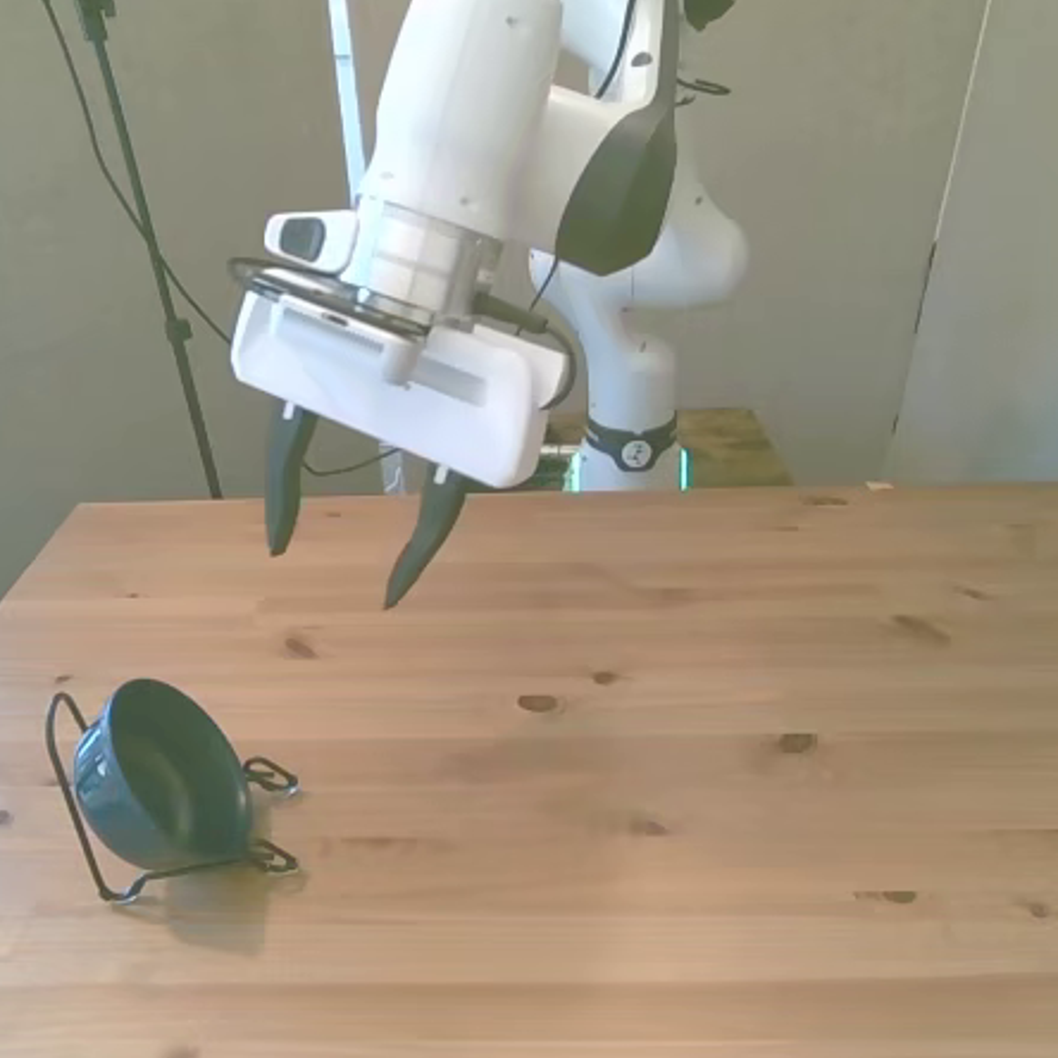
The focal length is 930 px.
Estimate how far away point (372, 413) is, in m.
0.529
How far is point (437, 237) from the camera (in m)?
0.478
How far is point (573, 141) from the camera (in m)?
0.535
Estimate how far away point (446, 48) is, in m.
0.452
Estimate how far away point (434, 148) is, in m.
0.466
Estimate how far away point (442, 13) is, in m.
0.451
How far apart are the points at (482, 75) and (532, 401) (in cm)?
15.9
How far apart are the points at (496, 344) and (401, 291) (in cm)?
5.6
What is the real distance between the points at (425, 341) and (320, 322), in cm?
7.1
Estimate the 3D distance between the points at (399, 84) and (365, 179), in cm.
4.9
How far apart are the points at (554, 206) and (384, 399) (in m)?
0.153
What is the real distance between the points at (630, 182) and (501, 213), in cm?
8.7
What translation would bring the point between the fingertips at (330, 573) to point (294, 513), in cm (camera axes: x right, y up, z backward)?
-2.5, 3.8, -1.2
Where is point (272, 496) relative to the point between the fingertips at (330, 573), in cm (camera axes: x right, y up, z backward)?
-3.4, 4.7, 0.5
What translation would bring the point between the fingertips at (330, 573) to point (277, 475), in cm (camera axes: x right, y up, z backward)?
-3.0, 6.0, 0.9
